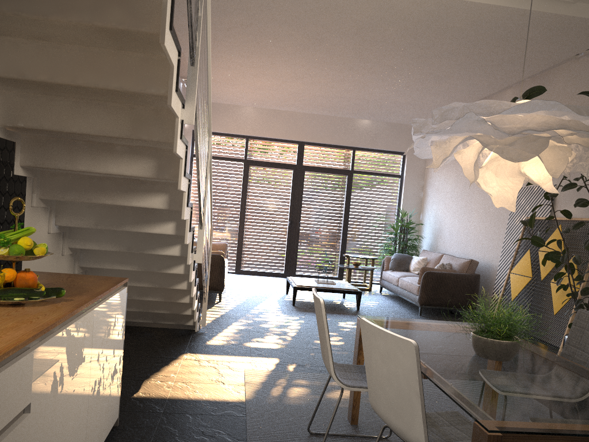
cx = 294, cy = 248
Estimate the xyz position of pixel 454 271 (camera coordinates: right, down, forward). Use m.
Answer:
(2.48, 0.34, 7.87)

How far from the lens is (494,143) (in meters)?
2.23

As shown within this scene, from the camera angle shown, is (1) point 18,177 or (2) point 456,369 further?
(1) point 18,177

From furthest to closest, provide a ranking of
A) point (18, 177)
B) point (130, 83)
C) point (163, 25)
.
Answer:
1. point (18, 177)
2. point (130, 83)
3. point (163, 25)

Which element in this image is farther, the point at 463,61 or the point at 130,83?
the point at 463,61

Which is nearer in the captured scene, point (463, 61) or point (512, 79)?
point (463, 61)

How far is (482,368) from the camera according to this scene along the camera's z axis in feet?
7.67

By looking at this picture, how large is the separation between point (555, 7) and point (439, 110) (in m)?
3.48

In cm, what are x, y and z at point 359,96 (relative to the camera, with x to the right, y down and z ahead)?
(108, -255, 853)

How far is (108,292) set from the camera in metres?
2.53

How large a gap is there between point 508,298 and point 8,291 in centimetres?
618

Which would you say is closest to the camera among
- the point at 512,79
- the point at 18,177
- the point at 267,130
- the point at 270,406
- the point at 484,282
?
the point at 18,177

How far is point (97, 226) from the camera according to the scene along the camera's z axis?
3395 millimetres

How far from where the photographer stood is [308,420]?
335 cm

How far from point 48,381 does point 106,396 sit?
37.5 inches

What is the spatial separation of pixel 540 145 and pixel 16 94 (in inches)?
94.3

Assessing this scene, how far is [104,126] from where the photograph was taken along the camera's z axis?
251cm

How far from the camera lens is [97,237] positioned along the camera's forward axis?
368 centimetres

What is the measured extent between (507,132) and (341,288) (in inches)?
224

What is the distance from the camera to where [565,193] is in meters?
6.19

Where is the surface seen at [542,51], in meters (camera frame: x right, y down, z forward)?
(2.79, -2.22, 5.73)

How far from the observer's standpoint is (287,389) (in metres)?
3.91

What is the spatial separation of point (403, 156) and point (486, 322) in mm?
8941
